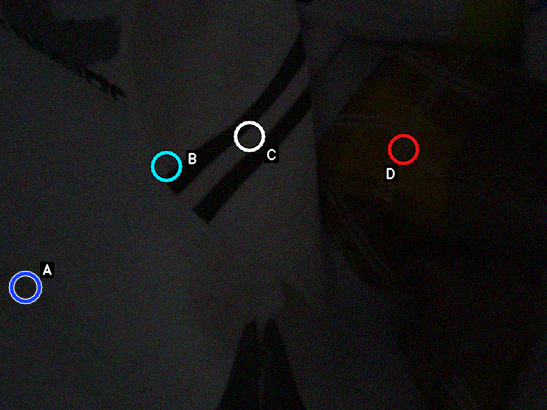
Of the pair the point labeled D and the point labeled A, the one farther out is the point labeled A.
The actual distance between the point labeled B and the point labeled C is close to 2.9 cm.
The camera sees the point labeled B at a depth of 7.2 cm.
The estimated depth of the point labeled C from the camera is 7.9 cm.
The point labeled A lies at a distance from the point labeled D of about 18.1 cm.
